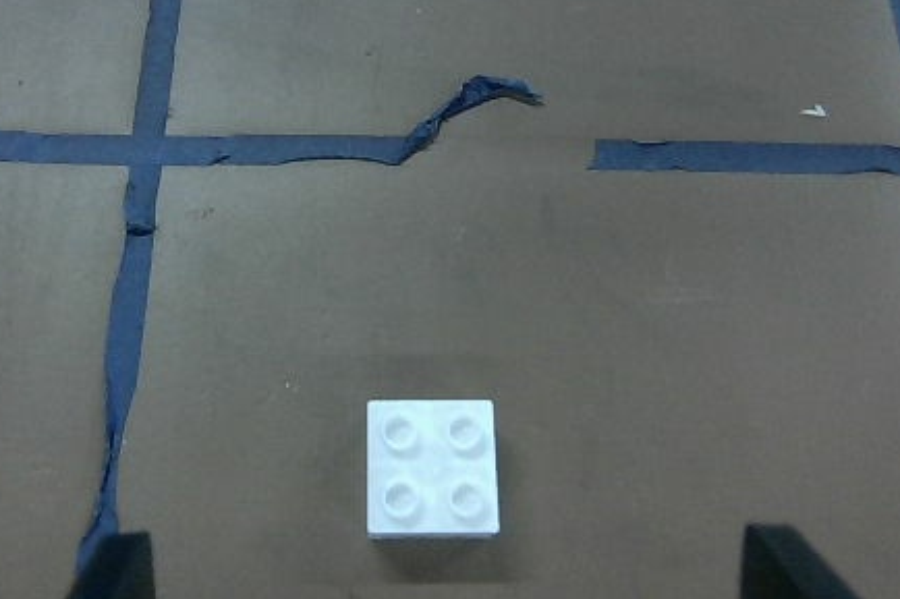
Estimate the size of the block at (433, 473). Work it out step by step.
True span ≈ 3.2 cm
Edge pixels: (433, 401), (433, 535)
Span in the image = 535 − 401 = 134 px
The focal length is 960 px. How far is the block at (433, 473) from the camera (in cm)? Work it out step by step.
Distance from the camera = focal length × true span / span in the image = 960 × 3.2 / 134 = 22.9 cm
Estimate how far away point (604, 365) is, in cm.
26.4
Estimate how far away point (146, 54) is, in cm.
30.4
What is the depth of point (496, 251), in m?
0.277
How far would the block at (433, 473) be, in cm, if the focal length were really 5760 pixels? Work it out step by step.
Distance from the camera = focal length × true span / span in the image = 5760 × 3.2 / 134 = 137.6 cm
